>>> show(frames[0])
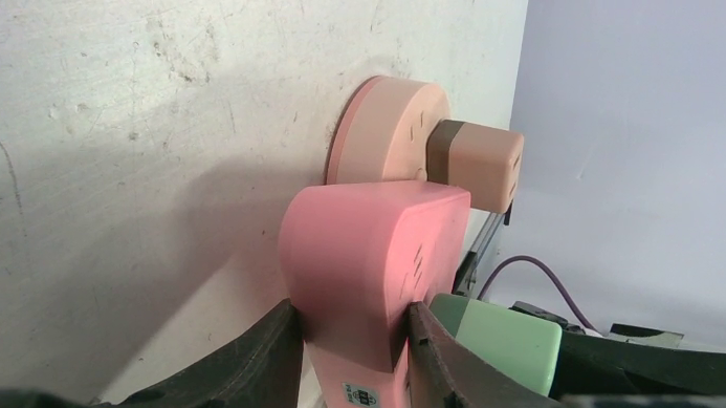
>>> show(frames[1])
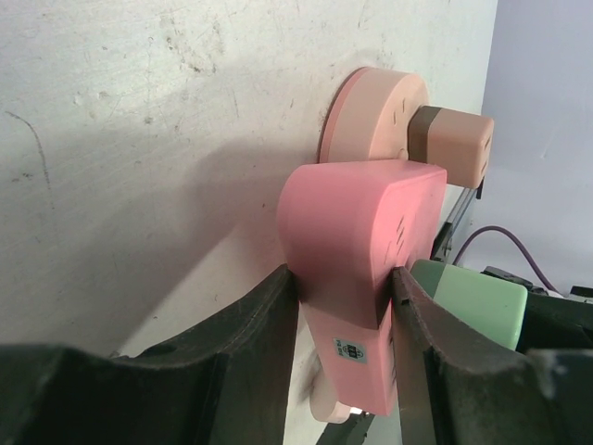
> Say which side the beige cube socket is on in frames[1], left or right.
right
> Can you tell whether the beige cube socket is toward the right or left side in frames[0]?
right
